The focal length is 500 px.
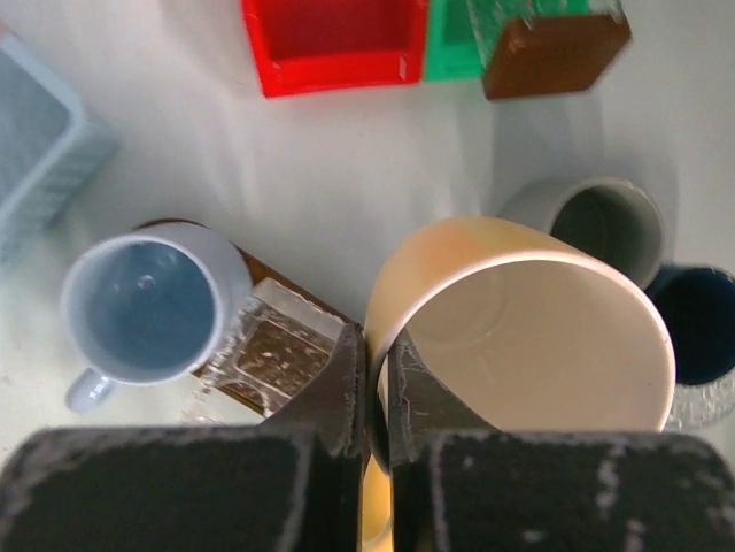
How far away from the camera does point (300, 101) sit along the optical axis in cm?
39.7

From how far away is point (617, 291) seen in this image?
12.8cm

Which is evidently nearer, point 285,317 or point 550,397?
point 550,397

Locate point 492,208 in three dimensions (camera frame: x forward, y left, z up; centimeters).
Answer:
(41.6, -10.6, 5.7)

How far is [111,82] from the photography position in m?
0.386

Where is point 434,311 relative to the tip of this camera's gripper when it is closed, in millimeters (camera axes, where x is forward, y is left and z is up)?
(42, -21, 6)

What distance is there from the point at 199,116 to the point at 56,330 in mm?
204

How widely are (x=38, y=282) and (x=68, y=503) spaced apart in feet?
1.426

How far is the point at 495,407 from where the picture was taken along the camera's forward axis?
17.1cm

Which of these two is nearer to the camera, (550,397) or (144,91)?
(550,397)

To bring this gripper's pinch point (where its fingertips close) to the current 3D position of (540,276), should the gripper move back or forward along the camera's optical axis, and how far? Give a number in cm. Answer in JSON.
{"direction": "forward", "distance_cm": 2.1}

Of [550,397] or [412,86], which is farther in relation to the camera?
[412,86]

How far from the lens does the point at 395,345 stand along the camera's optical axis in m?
0.122

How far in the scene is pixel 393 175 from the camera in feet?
1.337

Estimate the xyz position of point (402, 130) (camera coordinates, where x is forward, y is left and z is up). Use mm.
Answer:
(405, -29, 119)

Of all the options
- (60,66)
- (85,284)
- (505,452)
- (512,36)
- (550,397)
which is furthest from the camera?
(60,66)

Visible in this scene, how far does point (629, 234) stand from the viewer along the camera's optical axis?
36.9cm

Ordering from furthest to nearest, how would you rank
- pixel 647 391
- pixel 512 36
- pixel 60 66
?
pixel 60 66 > pixel 512 36 > pixel 647 391

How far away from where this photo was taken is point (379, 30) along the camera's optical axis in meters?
0.390

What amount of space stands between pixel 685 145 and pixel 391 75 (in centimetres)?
27.1

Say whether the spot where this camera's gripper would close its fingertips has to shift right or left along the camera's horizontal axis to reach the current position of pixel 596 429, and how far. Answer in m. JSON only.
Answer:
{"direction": "right", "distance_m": 0.065}

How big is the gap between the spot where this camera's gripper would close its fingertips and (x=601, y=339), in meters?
0.067

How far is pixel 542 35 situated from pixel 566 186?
0.103m

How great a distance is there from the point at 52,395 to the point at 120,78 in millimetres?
256

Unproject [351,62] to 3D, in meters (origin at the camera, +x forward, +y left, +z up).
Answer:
(0.354, 0.011, 0.153)

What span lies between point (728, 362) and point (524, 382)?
0.282 m

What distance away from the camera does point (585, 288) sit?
150 mm
